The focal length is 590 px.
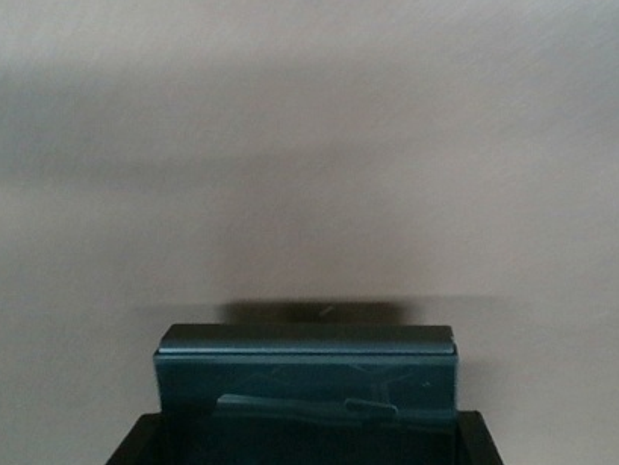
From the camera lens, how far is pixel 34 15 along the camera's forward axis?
0.146 metres

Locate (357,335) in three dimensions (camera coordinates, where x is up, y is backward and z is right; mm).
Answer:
(-23, -134, 11)

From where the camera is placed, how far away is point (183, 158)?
15.3cm

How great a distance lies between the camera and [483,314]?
0.159 metres

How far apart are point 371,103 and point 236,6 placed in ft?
0.130

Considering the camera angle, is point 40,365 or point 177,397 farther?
point 40,365

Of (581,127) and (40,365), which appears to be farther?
(40,365)

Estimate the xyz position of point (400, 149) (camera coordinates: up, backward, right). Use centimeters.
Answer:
(2.1, -14.7, 2.3)

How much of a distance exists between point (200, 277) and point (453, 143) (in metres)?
0.077

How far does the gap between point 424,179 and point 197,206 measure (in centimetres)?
6.0

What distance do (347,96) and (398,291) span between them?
0.177 feet

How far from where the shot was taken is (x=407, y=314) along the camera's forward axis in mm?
161

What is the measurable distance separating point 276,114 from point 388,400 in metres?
0.074

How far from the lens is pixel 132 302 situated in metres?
0.167

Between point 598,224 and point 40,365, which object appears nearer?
point 598,224

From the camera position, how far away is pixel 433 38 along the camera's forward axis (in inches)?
5.44

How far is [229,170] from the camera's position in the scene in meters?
0.153

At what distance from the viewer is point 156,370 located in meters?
0.136

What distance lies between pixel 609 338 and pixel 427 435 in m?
0.064

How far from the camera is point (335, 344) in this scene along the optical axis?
0.430 feet

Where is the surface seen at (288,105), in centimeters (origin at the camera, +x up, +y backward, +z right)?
(3.2, -14.6, -0.5)
